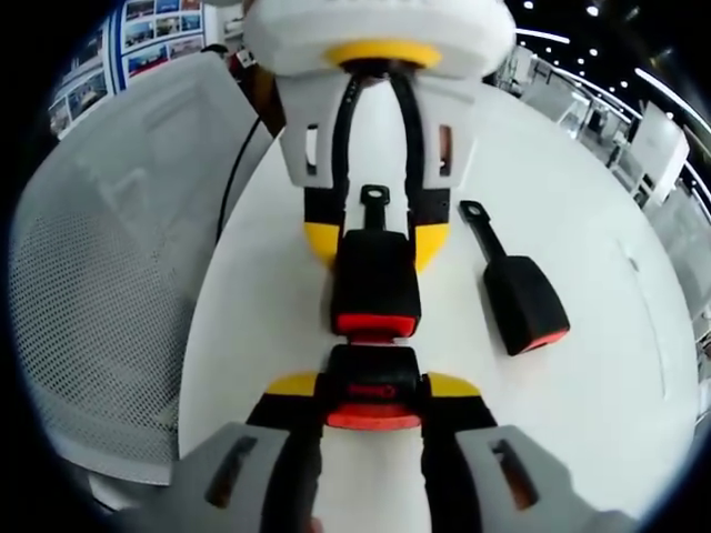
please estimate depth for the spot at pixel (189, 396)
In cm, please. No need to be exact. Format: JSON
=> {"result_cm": 11}
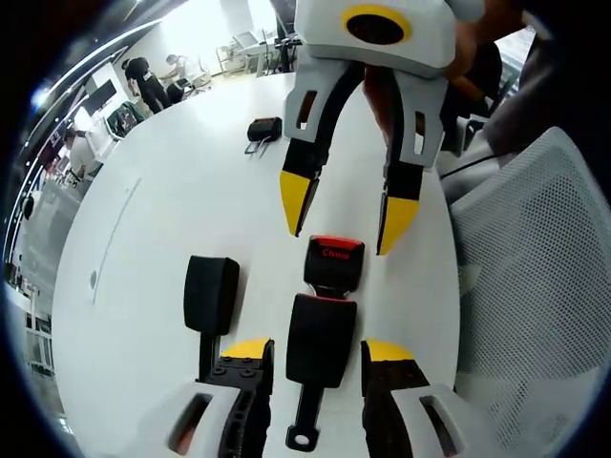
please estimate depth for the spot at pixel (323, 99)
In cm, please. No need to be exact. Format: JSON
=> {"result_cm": 10}
